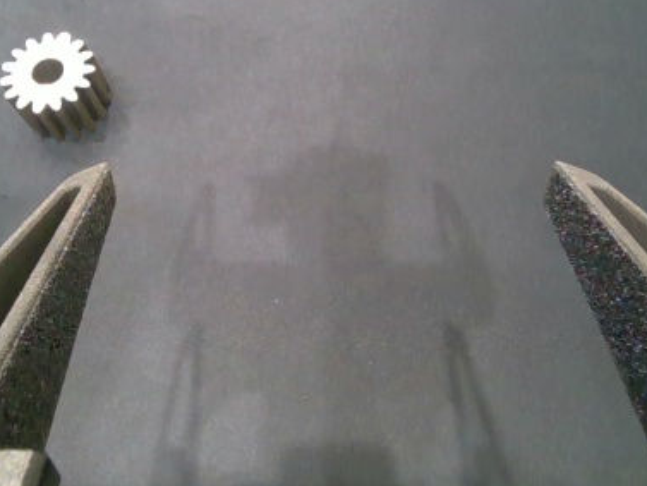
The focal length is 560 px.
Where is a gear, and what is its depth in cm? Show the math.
Position in the image: (55, 83)
Endpoints: (26, 47), (94, 129)
Size in the image = √((94 - 26)² + (129 - 47)²) = 107 px
True size ≈ 4.5 cm
Depth = focal length · true size / size in the image = 560 · 4.5 / 107 = 23.6 cm
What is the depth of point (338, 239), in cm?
23.4
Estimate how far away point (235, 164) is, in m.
0.249
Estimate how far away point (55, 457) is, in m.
0.205
